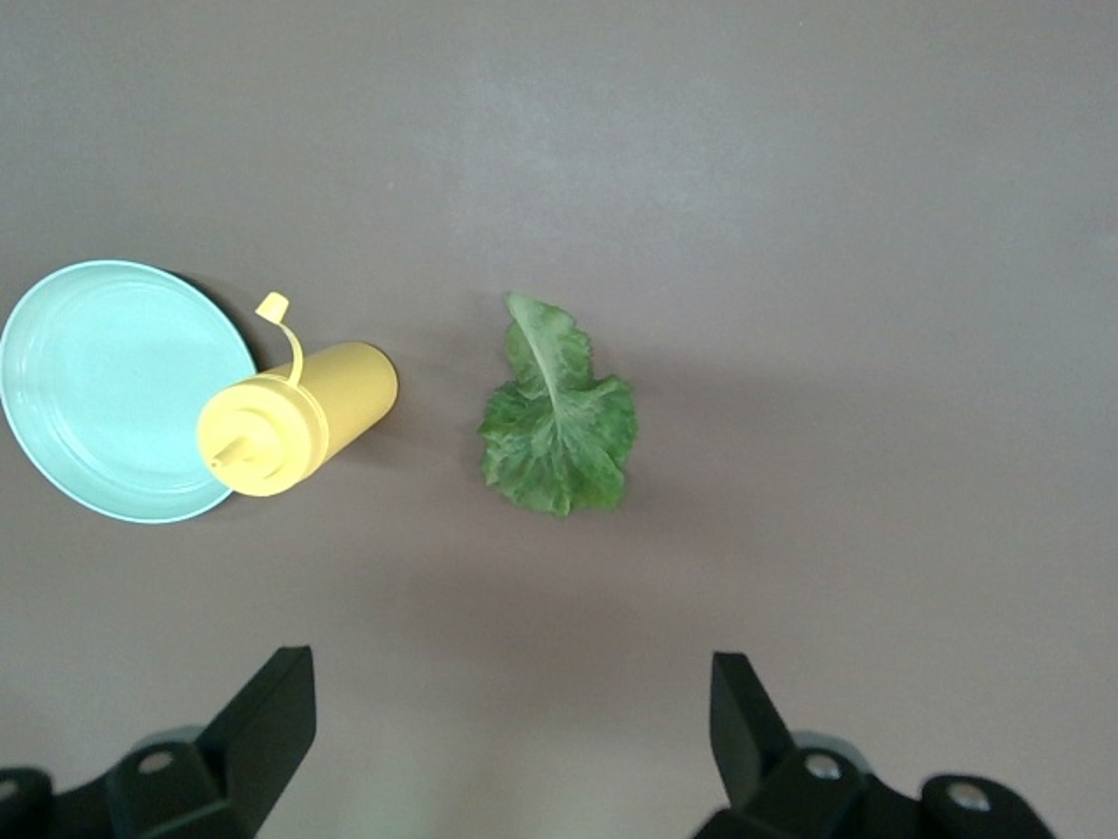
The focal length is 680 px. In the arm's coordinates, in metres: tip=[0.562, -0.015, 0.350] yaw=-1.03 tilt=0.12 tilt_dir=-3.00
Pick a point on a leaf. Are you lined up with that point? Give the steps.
Leaf: pixel (556, 432)
Where the gripper would land: (564, 402)
Gap right in the picture ~ -0.007 m
Gap up in the picture ~ -0.023 m
Picture right, in the arm's axes = (cos(yaw), sin(yaw)) = (cos(-1.03), sin(-1.03)) = (0.515, -0.857)
Picture up, in the arm's axes = (-sin(yaw), cos(yaw)) = (0.857, 0.515)
Move = gap right * picture right + gap up * picture up = -0.007 * (0.515, -0.857) + (-0.023) * (0.857, 0.515) = (-0.023, -0.006) m
New position = tip + move = (0.562, -0.015) + (-0.023, -0.006) = (0.539, -0.021) m
Distance to move = sqrt((-0.023)**2 + (-0.006)**2) = 0.024 m
Lined up (within 0.02 m)? 0.024 >= 0.02, so no
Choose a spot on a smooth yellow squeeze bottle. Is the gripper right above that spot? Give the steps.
Smooth yellow squeeze bottle: pixel (273, 427)
Where the gripper would land: (564, 402)
Gap right in the picture ~ -0.144 m
Gap up in the picture ~ 0.017 m, ignoring height (the point only appears below the landing spot because of the viewpoint)
Picture right, in the arm's axes = (cos(yaw), sin(yaw)) = (cos(-1.03), sin(-1.03)) = (0.515, -0.857)
Picture up, in the arm's axes = (-sin(yaw), cos(yaw)) = (0.857, 0.515)
Move = gap right * picture right + gap up * picture up = -0.144 * (0.515, -0.857) + 0.017 * (0.857, 0.515) = (-0.060, 0.132) m
New position = tip + move = (0.562, -0.015) + (-0.060, 0.132) = (0.502, 0.117) m
Distance to move = sqrt((-0.060)**2 + 0.132**2) = 0.145 m
Lined up (within 0.02 m)? 0.145 >= 0.02, so no
